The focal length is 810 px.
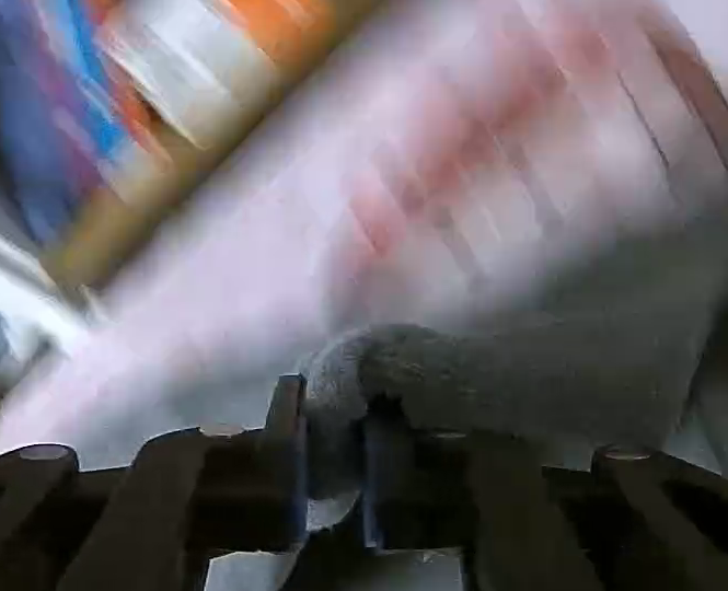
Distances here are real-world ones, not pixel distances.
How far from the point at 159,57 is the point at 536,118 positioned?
0.317 meters

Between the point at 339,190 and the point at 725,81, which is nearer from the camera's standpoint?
the point at 725,81

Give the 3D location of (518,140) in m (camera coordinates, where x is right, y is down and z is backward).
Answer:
(0.062, -0.061, -0.317)

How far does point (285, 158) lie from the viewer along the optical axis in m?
0.503

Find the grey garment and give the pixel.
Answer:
(529, 358)

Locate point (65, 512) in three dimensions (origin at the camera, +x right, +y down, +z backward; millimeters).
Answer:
(-32, 24, -82)

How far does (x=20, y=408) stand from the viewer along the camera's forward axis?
0.690 meters

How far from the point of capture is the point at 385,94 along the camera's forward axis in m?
0.438

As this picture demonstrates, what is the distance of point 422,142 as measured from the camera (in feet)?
1.233

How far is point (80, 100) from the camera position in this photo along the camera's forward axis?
61.8 centimetres

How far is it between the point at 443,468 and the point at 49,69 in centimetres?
60.2

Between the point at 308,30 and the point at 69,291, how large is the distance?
31.5 cm

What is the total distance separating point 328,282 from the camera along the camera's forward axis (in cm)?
37.6

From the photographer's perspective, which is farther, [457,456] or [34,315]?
[34,315]

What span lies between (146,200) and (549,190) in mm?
407

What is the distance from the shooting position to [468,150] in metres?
0.342

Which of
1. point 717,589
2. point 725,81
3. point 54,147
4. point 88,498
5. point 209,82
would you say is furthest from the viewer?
point 54,147

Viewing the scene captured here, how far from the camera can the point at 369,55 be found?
48.7 cm
